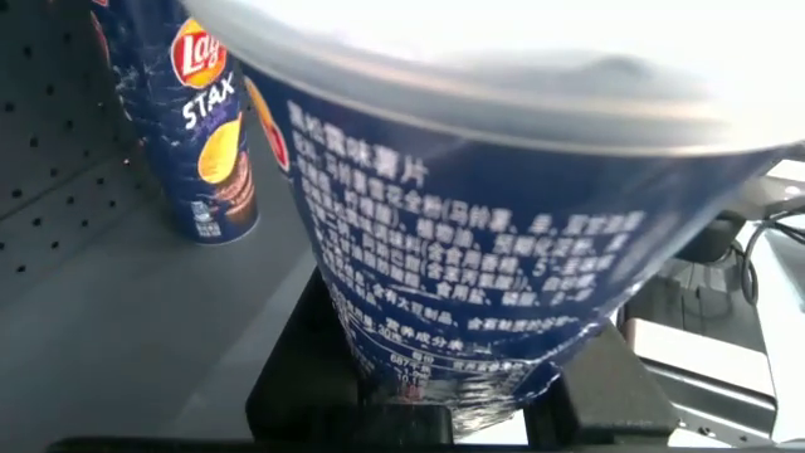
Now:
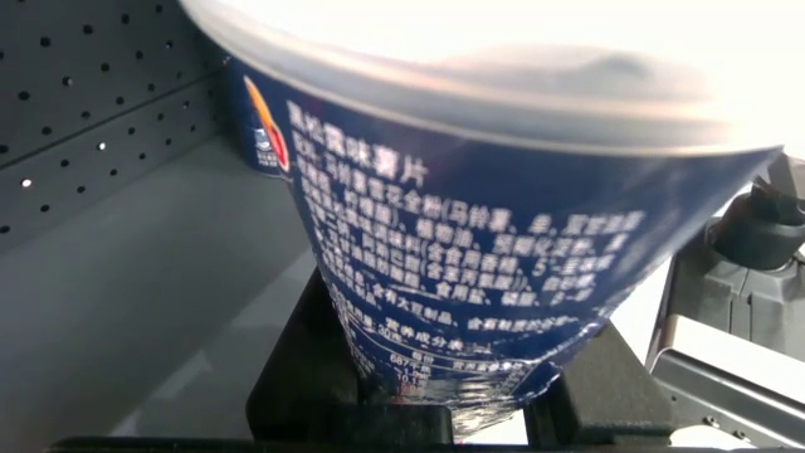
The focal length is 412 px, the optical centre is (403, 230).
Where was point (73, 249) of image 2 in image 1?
out of view
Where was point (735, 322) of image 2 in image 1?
[687, 318]
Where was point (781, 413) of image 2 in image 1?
[739, 403]
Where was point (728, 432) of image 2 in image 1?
[693, 429]
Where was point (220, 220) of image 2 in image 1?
[153, 307]
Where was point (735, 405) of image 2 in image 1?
[698, 402]
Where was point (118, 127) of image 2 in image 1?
[21, 222]
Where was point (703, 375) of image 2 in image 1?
[665, 375]
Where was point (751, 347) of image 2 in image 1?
[707, 342]
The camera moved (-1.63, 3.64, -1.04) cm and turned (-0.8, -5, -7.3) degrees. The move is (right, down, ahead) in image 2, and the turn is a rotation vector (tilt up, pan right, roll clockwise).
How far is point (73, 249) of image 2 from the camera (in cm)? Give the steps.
Match in image 1: out of view, so can't triangulate
Estimated depth ~ 27.7 cm
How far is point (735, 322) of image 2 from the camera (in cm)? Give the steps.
Match in image 1: (687, 318)
Lens distortion: small
With the camera's turn undone = (687, 318) rotated by (0.8, 5, 7.3) degrees = (728, 358)
Shift in y = 358 - 322 = 36 px
Pixels from centre = 358 - 230 = 128 px
Depth = (focal length * move down - pixels from centre * move ahead) / shift = (412 * 3.64 - 128 * (-1.04)) / 36 = (1499.68 - (-133.12)) / 36 = 1632.8 / 36 = 45.4 cm
